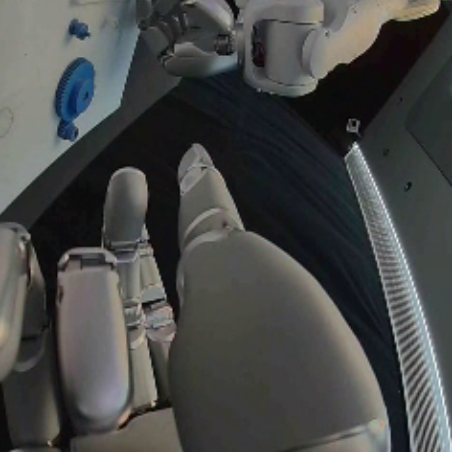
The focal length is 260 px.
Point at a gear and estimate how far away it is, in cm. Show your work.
Position in the image: (77, 87)
Opposite edges: (57, 132), (87, 62)
Size in the image = √((87 − 57)² + (132 − 62)²) = 76 px
Actual size ≈ 7.5 cm
Distance = focal length × actual size / size in the image = 260 × 7.5 / 76 = 25.7 cm
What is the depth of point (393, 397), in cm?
111.5
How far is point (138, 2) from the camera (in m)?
0.25
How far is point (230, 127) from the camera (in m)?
1.54
